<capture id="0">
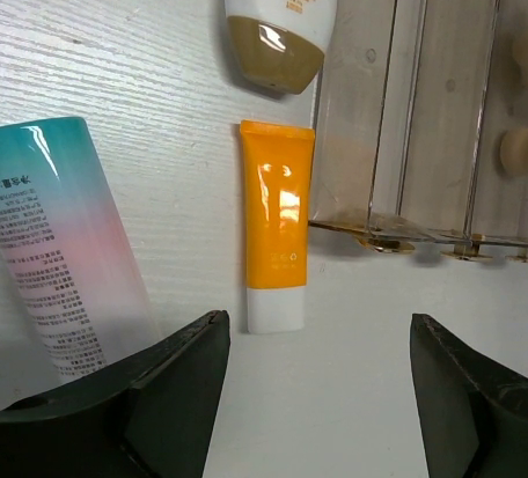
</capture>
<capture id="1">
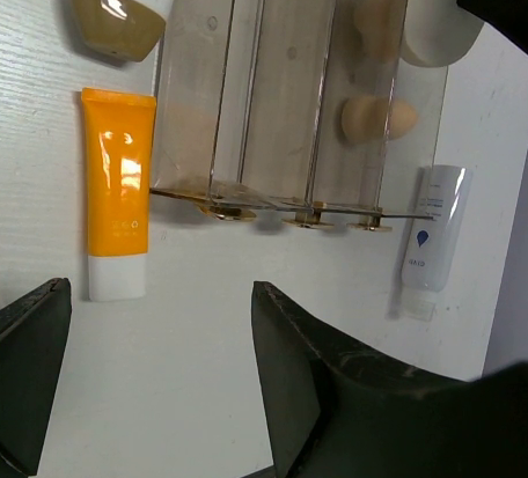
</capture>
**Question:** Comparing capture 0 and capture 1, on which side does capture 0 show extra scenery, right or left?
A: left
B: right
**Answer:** A

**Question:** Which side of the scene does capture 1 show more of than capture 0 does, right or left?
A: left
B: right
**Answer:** B

